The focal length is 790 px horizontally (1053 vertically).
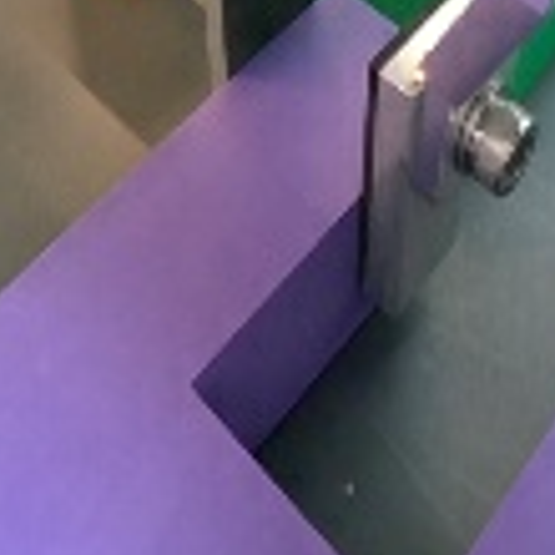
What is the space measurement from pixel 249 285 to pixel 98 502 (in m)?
0.036

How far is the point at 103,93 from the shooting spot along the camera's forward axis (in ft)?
0.585

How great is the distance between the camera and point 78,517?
0.112 meters

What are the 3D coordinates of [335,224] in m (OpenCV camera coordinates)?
(0.010, -0.007, 0.137)

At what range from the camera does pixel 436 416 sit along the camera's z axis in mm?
145

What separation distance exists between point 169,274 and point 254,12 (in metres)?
0.045

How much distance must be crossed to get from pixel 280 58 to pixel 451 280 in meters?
0.047

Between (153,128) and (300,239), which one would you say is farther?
(153,128)

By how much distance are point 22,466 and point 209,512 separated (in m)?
0.029

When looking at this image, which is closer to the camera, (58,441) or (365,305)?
(58,441)

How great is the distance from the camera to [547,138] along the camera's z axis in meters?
0.176

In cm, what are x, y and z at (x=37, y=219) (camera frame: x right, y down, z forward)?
(-4.9, -0.9, 16.3)

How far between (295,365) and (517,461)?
43 millimetres

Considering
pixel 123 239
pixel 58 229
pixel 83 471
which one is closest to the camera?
pixel 83 471

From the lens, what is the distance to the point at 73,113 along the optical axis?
6.91 inches

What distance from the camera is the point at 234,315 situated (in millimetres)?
128

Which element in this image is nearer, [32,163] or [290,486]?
[290,486]

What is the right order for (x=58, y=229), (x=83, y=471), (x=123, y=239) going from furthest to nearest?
(x=58, y=229) → (x=123, y=239) → (x=83, y=471)

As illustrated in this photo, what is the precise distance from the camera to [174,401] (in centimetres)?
12.1

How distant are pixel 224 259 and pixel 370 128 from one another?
2.9 cm

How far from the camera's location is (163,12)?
0.190m

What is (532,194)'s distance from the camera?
0.169 meters

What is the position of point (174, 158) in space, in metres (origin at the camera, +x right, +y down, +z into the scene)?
(-0.019, -0.016, 0.144)
